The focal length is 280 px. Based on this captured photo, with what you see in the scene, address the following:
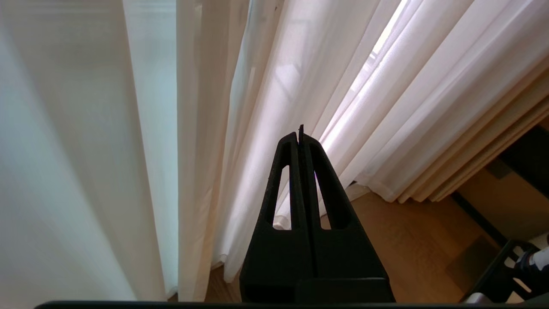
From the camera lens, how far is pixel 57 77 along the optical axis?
0.327 metres

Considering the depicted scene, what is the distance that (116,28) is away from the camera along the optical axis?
1.084 ft

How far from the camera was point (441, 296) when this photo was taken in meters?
1.242

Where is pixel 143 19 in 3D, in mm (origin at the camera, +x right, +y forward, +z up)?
(-162, 338, 173)

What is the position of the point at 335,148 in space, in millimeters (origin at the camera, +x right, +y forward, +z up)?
(176, 805, 34)

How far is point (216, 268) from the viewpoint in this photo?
3.406 ft

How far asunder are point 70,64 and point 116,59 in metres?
0.050

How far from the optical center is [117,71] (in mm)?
361

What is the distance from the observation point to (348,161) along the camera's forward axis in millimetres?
829

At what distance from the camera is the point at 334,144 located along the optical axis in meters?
0.797

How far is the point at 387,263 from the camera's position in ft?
4.232

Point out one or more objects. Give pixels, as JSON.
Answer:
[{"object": "curtains", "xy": [266, 85]}, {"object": "wooden floor", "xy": [411, 240]}]

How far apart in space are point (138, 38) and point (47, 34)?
0.301 ft
